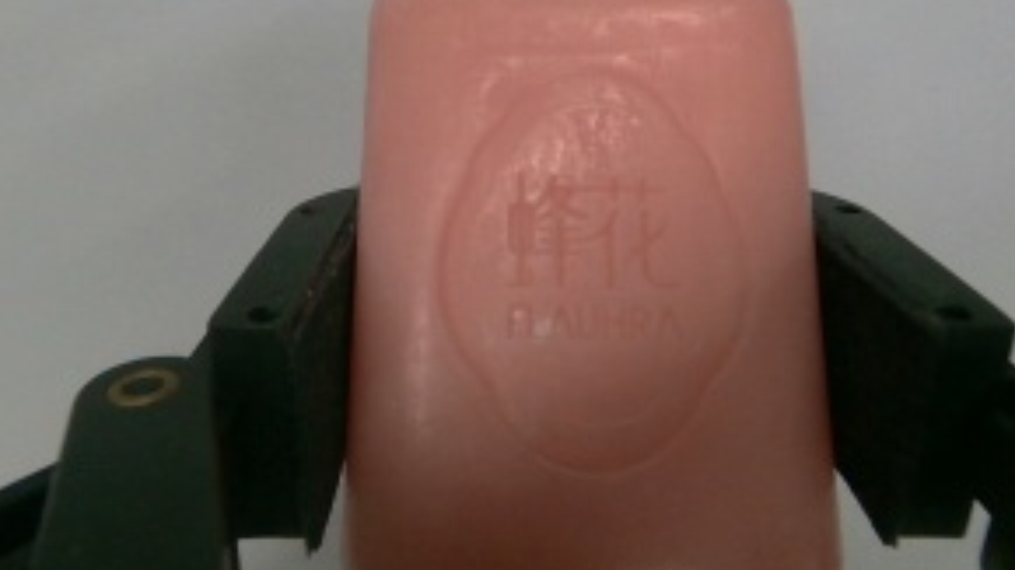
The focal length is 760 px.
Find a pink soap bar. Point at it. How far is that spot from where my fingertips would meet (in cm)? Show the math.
Where the fingertips would meet: pixel (555, 250), depth ≈ 11.4 cm
Pink soap bar: pixel (589, 477), depth ≈ 7.0 cm
Ahead = object depth - fingertip depth = 7.0 - 11.4 = -4.4 cm
Right of the fingertips ≈ 0.0 cm
Down from the fingertips ≈ 1.8 cm
Total distance = sqrt(ahead^2 + right^2 + down^2) = sqrt((-4.4)^2 + 0.0^2 + 1.8^2) = 4.8 cm
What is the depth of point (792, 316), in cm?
7.6
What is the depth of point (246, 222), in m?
0.139
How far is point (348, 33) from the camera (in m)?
0.149
